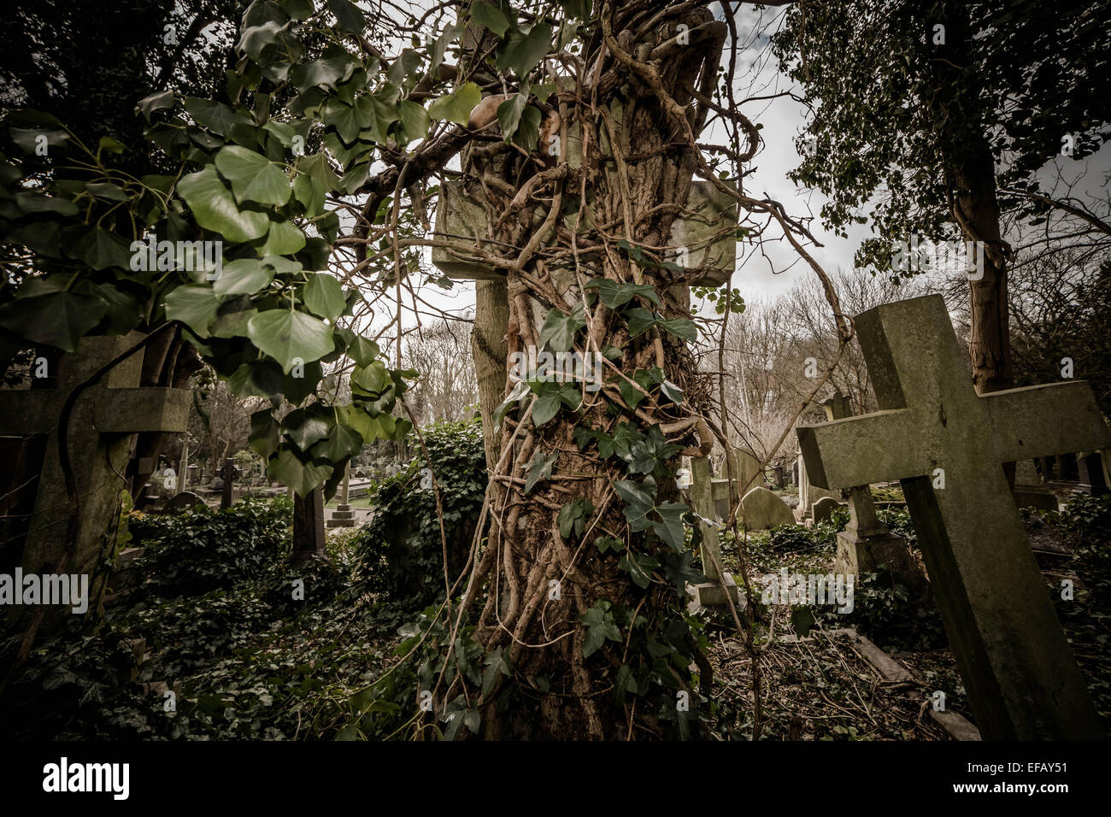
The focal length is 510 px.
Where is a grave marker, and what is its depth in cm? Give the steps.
Position in the image: (869, 528)
Edge pixels: (822, 402), (918, 597)
Apparent span = √((918 - 822)² + (597 - 402)²) = 217 px
True span ≈ 135.0 cm
Depth = focal length × true span / apparent span = 510 × 135.0 / 217 = 317.3 cm
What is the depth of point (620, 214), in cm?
128.1
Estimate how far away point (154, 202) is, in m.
0.90
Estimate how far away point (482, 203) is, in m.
1.36
